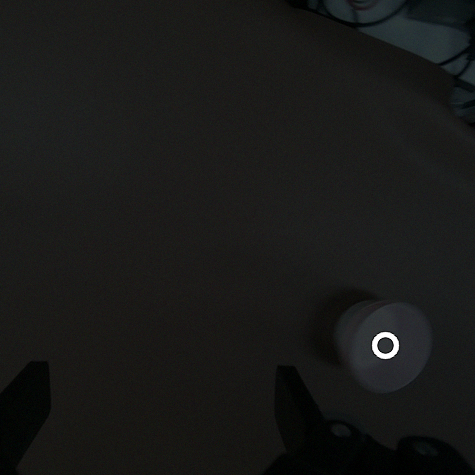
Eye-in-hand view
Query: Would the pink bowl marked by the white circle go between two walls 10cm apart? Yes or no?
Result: No.
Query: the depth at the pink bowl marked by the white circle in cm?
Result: 53.1cm.
